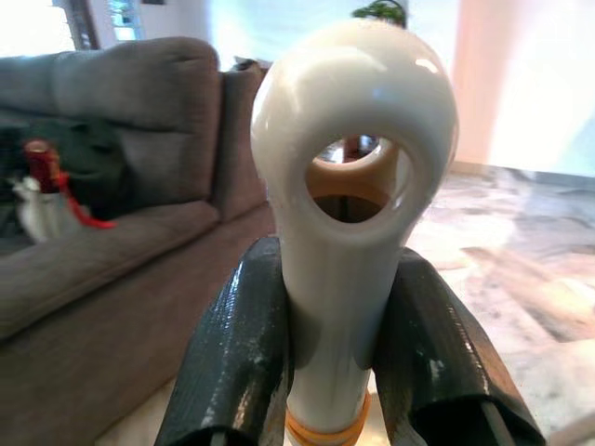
[request] Do you think point column 196, row 65 or point column 538, row 323 is closer to the camera? Answer in a sentence.
[reply] Of point column 538, row 323 and point column 196, row 65, the one nearer the lens is point column 196, row 65.
[request] Range to point column 18, row 211? Tell me briefly.
[reply] The scene depth at point column 18, row 211 is 38 in.
[request] Work out how far point column 103, row 276 is from the camera's viewpoint. Tell me briefly.
[reply] Point column 103, row 276 sits 31 in from the camera.
[request] i need the depth for point column 169, row 92
Answer in a sentence.
[reply] The distance between the lens and point column 169, row 92 is 34 in.
[request] What depth would a depth sensor at the camera report for point column 110, row 272? Answer in a sentence.
[reply] The camera is separated from point column 110, row 272 by 31 in.
[request] Depth reading at point column 12, row 300? Answer in a sentence.
[reply] Point column 12, row 300 appears at a camera distance of 31 in.
[request] How far does point column 18, row 211 sit from point column 103, row 276? Answer in a sentence.
[reply] As the crow flies, point column 103, row 276 to point column 18, row 211 is 14 in.
